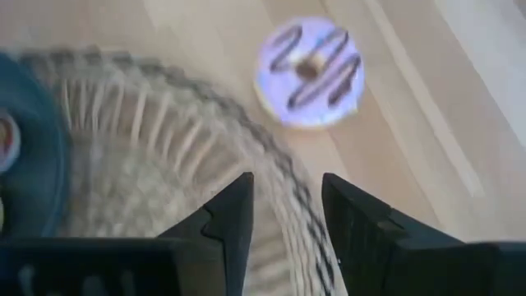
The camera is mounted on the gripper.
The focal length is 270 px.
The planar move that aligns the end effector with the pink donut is 2cm right and 4cm up.
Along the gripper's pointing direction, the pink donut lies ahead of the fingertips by 10cm.
